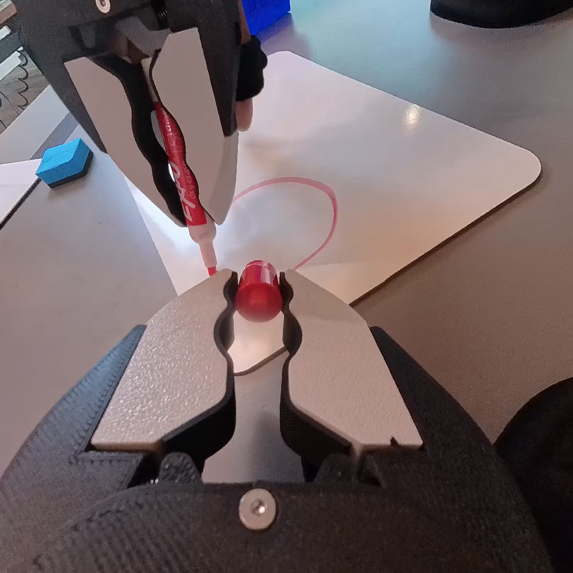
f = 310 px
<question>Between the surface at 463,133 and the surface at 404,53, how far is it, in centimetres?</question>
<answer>Estimated: 13.3 centimetres.</answer>
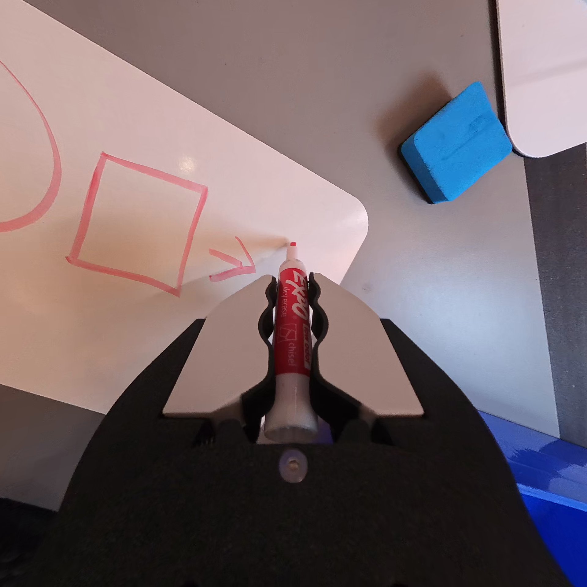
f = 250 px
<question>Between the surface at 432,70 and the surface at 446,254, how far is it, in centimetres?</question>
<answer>Estimated: 12.1 centimetres.</answer>
